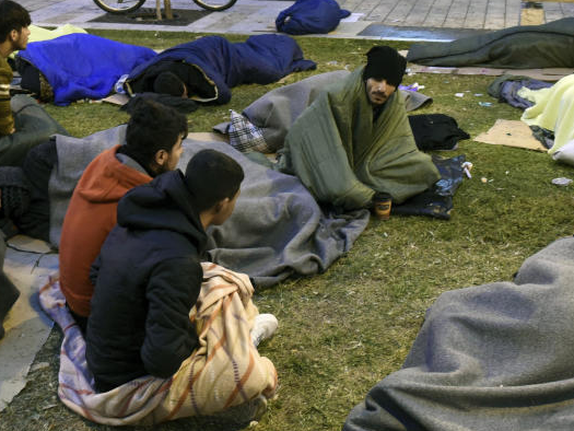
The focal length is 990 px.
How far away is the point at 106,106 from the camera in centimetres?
797

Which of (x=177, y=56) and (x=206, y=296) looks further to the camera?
(x=177, y=56)

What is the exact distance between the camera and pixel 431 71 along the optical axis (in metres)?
8.94

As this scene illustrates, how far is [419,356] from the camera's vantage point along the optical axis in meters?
4.06

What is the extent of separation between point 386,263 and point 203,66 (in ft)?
10.7

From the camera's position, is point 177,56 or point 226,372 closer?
point 226,372

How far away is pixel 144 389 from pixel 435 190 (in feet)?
8.89

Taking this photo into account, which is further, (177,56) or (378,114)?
(177,56)

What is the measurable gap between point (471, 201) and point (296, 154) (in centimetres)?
110

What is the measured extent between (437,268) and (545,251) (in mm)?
918

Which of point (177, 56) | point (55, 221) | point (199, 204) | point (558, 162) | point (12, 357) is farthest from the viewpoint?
point (177, 56)

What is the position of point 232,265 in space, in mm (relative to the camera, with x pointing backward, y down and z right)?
(-5092, 252, -276)

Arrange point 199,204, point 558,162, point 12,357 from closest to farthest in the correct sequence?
point 199,204
point 12,357
point 558,162

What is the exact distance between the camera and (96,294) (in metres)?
3.71

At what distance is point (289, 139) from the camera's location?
5.92 metres

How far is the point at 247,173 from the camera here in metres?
5.73

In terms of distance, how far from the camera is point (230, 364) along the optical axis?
12.4 ft

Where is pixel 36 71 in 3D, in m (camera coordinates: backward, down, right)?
(-8.21, -1.18, -2.04)

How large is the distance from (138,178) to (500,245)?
7.24ft

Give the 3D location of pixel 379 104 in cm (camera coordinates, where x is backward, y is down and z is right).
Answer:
(-583, -66, 55)

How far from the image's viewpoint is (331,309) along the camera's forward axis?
15.6ft

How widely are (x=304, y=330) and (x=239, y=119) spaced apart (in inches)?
102

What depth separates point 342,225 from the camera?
5.52 metres
